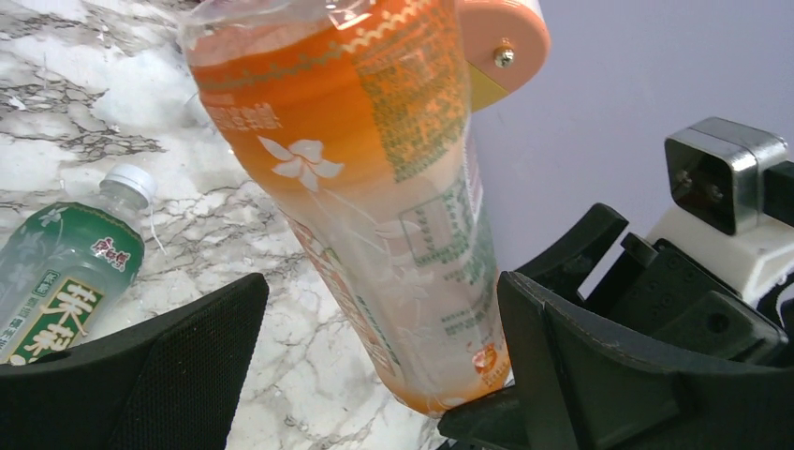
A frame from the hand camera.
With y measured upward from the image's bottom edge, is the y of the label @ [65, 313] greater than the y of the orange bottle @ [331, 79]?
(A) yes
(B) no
(B) no
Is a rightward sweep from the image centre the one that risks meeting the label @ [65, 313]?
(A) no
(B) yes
(A) no
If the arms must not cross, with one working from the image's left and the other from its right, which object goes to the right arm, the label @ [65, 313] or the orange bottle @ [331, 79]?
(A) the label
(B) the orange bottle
(B) the orange bottle
